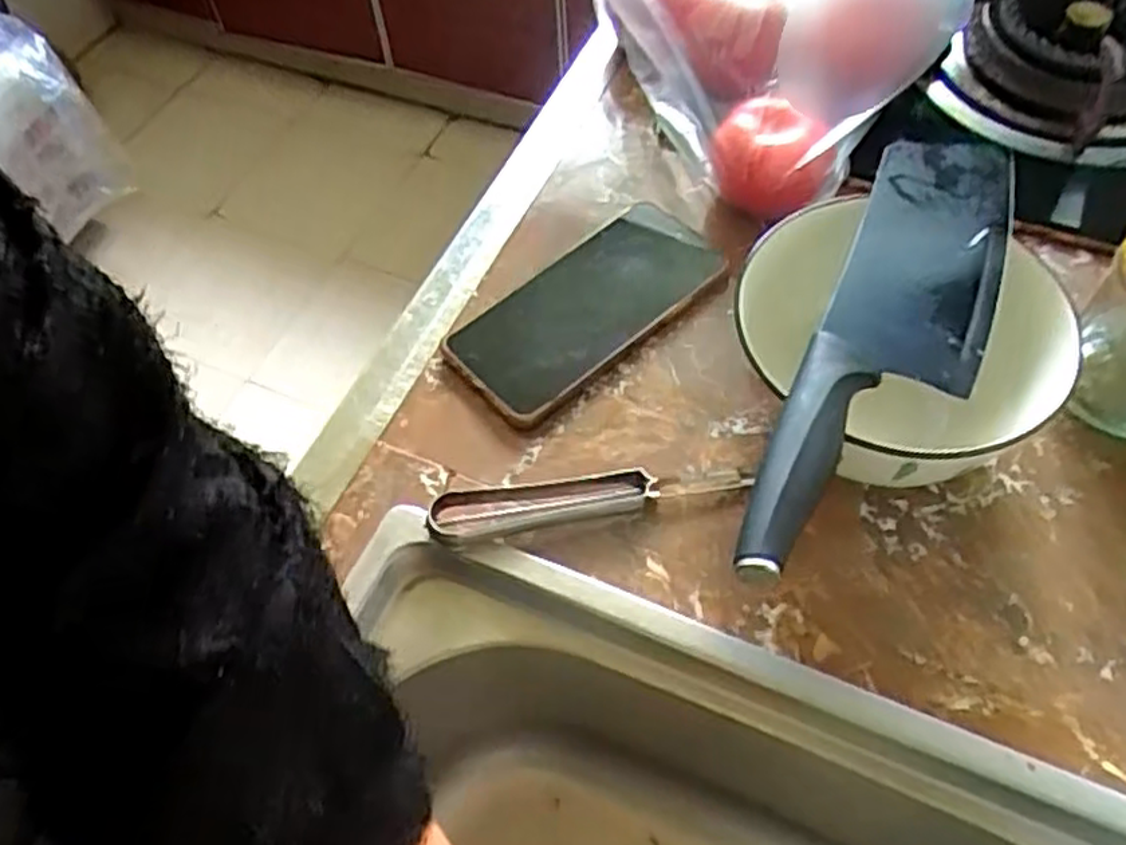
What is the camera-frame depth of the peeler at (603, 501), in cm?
43.5
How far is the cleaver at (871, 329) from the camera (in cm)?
38.0
